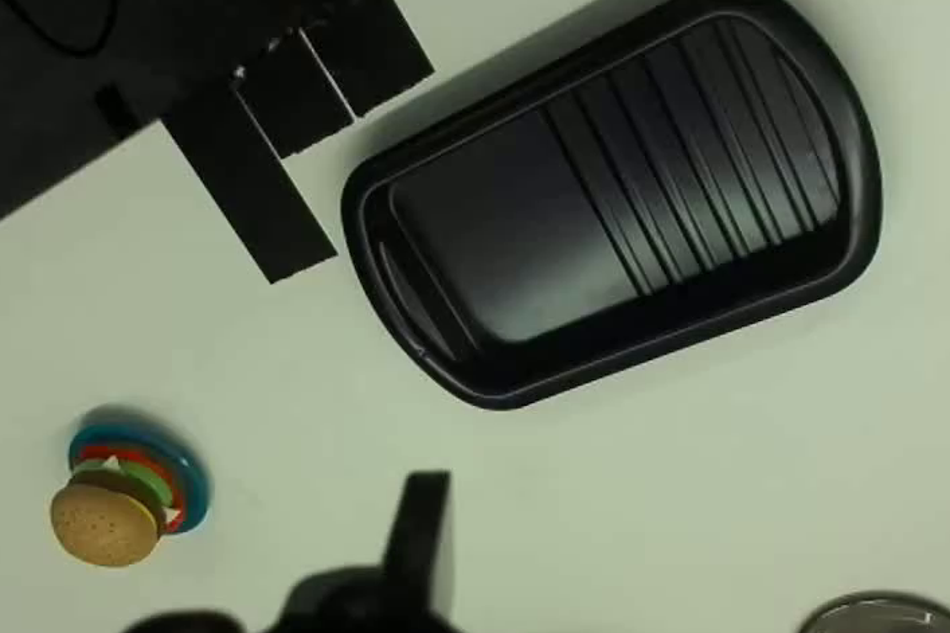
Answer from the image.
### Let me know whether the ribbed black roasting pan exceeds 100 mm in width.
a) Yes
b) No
a

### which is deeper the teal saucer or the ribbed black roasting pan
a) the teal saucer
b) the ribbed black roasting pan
a

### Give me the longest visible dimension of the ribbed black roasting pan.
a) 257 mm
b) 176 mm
a

